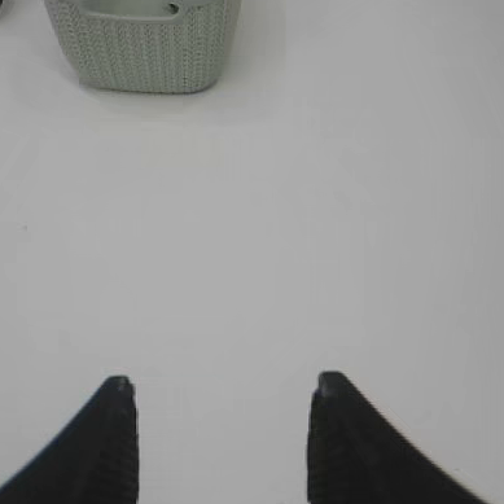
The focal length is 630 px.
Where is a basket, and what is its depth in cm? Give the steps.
Pixel: (143, 48)
Edge pixels: (55, 33), (233, 33)
Size in the image = 233 − 55 = 178 px
True size ≈ 13.7 cm
Distance from the camera = focal length × true size ÷ size in the image = 630 × 13.7 ÷ 178 = 48.5 cm
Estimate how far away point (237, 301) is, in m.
0.404
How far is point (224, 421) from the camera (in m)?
0.355
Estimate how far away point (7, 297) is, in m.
0.403
